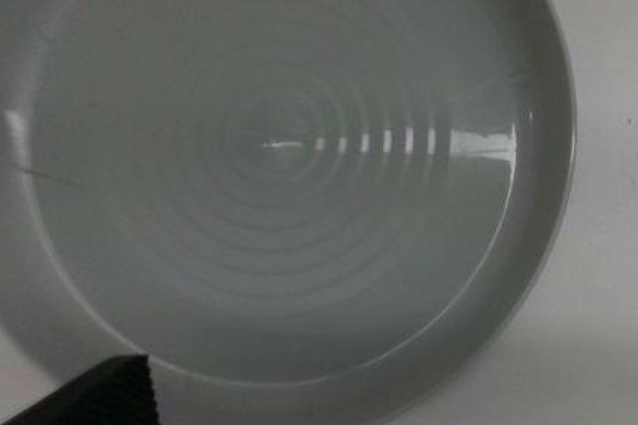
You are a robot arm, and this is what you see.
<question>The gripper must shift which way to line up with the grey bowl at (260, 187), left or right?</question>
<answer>left</answer>
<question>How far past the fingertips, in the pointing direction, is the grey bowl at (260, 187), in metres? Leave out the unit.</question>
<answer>0.099</answer>
